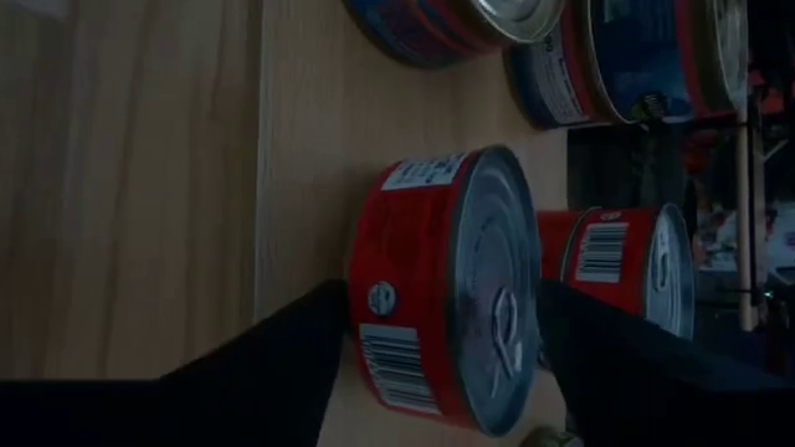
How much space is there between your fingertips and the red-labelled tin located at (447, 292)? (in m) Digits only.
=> 0.013
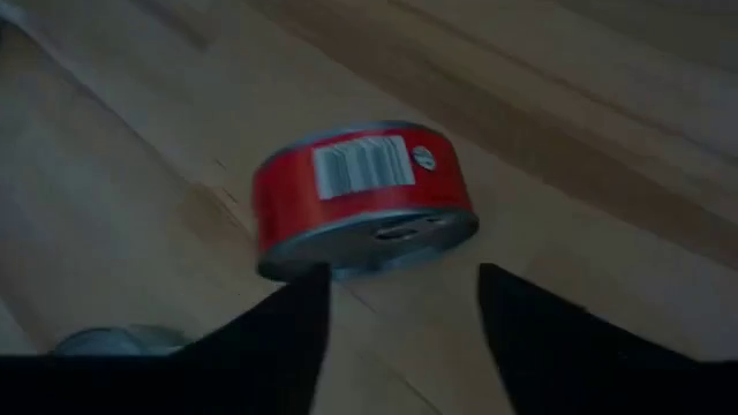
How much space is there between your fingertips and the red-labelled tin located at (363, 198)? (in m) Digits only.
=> 0.026
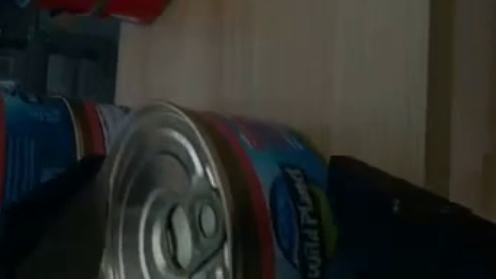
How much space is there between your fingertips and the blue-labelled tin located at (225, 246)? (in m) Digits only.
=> 0.015
